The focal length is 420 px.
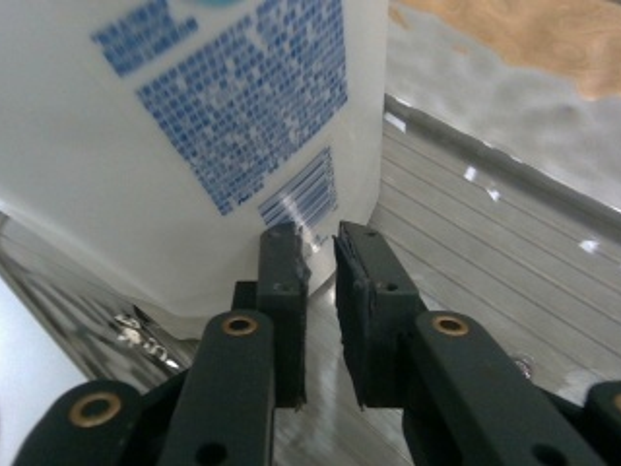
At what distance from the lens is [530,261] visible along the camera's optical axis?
0.16 meters

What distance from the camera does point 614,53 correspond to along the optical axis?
125 mm

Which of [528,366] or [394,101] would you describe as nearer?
[528,366]

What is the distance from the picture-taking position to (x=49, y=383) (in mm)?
160

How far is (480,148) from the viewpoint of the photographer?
184 mm

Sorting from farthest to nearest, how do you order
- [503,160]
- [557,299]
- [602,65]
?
[503,160] > [557,299] > [602,65]

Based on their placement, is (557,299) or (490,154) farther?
(490,154)

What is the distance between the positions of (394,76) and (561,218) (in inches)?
3.52

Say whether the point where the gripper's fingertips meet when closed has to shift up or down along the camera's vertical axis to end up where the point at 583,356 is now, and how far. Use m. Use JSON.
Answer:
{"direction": "down", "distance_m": 0.035}

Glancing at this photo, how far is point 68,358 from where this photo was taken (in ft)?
0.54

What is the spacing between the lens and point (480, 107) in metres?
0.17

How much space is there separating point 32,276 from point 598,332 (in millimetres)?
176

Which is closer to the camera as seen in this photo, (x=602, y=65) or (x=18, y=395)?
(x=602, y=65)

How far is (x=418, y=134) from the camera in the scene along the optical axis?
190 millimetres

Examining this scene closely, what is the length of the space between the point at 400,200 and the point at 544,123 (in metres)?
0.06

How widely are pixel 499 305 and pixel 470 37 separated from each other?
9.6 cm

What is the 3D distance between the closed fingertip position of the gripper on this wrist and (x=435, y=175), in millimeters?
90

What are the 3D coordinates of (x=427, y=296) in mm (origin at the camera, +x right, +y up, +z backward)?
(43, -23, -160)

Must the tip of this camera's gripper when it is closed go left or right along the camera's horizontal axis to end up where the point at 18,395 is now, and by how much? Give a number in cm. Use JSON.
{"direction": "left", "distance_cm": 11.7}

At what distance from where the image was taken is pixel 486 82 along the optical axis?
0.529 feet

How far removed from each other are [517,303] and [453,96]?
8.5 cm

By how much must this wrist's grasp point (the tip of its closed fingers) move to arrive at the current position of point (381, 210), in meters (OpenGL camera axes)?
(0.028, 0.016, -0.064)

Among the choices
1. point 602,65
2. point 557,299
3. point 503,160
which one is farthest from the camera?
point 503,160

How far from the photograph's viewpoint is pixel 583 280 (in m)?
0.16

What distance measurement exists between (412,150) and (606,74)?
7.2 cm

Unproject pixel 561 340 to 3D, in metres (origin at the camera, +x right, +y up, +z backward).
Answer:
(0.086, -0.037, -0.150)

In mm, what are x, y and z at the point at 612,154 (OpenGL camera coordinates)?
(102, 27, -150)
